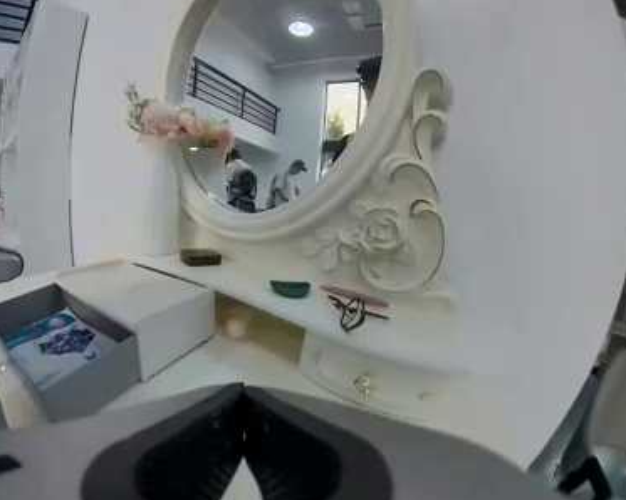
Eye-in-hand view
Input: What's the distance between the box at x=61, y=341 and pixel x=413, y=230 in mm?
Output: 488
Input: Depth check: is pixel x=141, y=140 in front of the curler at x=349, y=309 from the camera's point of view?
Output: Nope
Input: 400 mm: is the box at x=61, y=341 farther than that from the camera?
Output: Nope
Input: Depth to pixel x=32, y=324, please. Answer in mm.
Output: 221
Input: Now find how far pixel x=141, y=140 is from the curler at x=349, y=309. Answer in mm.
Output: 472
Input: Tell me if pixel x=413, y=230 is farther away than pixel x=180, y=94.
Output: Nope
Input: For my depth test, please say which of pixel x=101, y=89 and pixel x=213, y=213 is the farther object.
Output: pixel x=101, y=89
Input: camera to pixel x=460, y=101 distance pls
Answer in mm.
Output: 322
